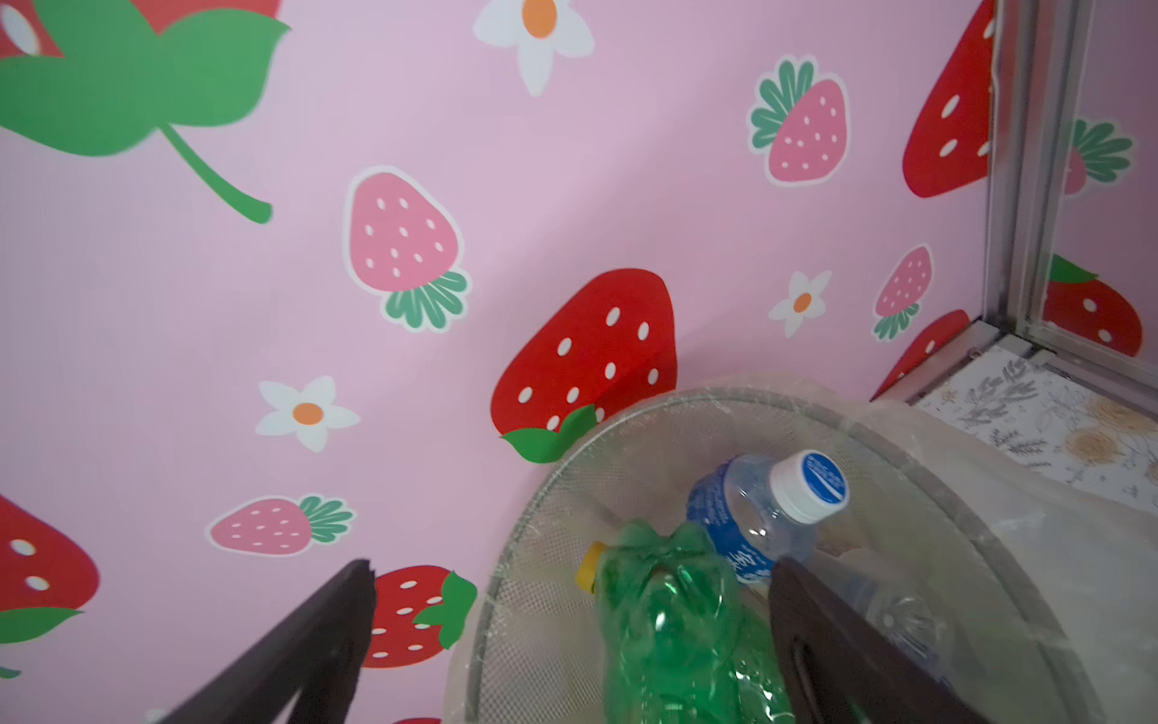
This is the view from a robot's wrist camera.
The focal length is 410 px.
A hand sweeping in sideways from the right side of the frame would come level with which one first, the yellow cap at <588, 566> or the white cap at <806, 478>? The white cap.
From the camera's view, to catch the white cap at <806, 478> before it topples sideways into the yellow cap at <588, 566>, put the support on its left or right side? Left.
